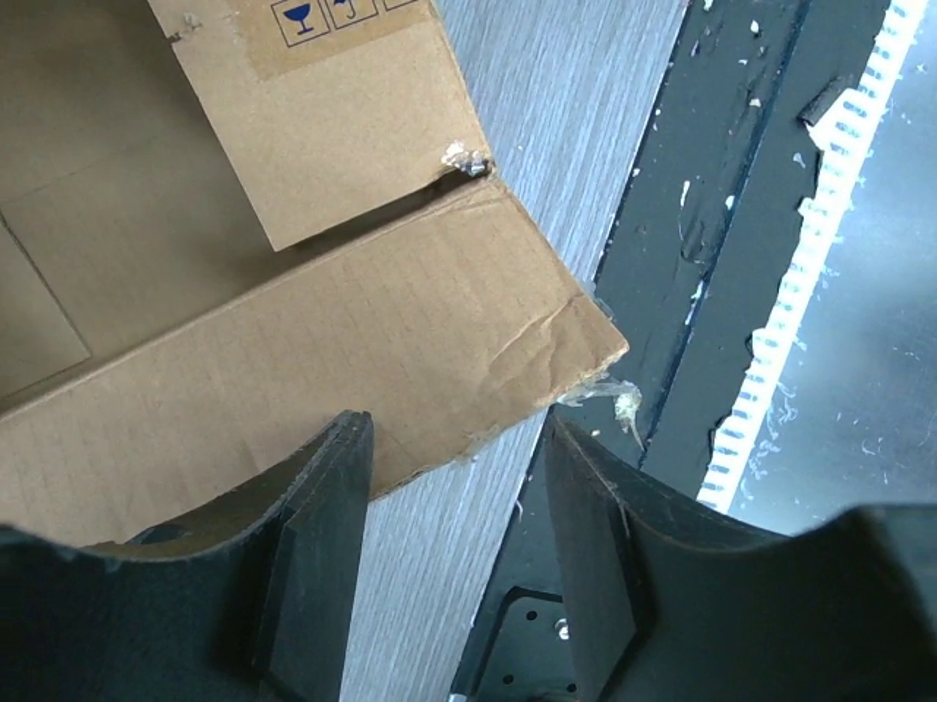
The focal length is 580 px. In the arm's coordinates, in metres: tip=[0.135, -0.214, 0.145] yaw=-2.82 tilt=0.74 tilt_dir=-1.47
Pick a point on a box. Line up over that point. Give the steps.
Box: at (366, 338)
Where the gripper would land: (445, 407)
Error right in the image ≈ -0.021 m
Error up in the image ≈ 0.019 m
Image right, in the arm's axes = (cos(yaw), sin(yaw)) = (cos(-2.82), sin(-2.82)) = (-0.949, -0.316)
Image up, in the arm's axes = (-sin(yaw), cos(yaw)) = (0.316, -0.949)
Move = error right * image right + error up * image up = -0.021 * (-0.949, -0.316) + 0.019 * (0.316, -0.949) = (0.026, -0.011) m
Goal = tip + move = (0.135, -0.214) + (0.026, -0.011) = (0.161, -0.225) m
Distance to move = sqrt(0.026^2 + (-0.011)^2) = 0.028 m
Lined up before moving (within 0.02 m)? 0.028 >= 0.02, so no
